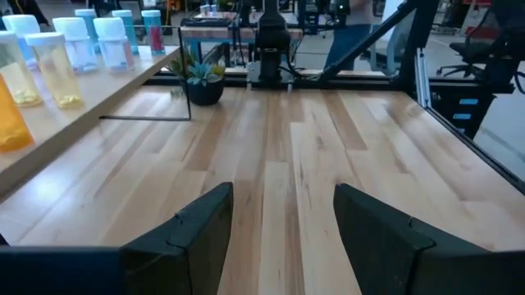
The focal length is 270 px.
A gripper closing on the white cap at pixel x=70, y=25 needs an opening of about 3.5 centimetres.
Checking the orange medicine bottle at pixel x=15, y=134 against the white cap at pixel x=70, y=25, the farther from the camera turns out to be the white cap.
